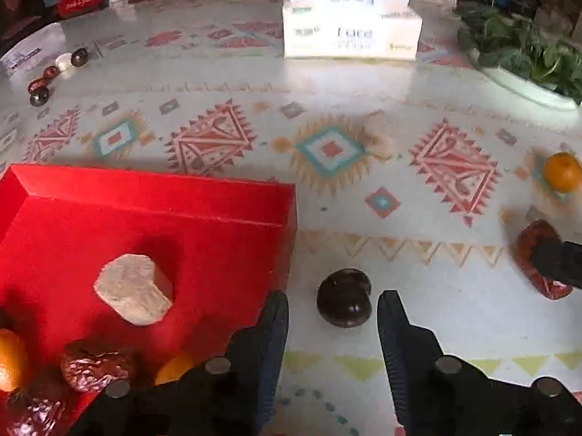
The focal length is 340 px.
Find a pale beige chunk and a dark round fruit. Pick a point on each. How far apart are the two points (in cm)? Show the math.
Pale beige chunk: at (130, 284), depth ~ 13.3 cm
Dark round fruit: at (342, 297), depth ~ 14.4 cm
Gap across the image ~ 9.6 cm
Depth gap = 14.4 - 13.3 = 1.1 cm
Total distance = sqrt(gap across the image**2 + depth gap**2) = sqrt(9.6**2 + 1.1**2) = 9.7 cm
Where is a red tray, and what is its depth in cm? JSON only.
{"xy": [41, 239], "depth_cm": 16.6}
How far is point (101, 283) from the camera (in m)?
0.131
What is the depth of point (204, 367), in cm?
7.4
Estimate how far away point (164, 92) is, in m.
0.273
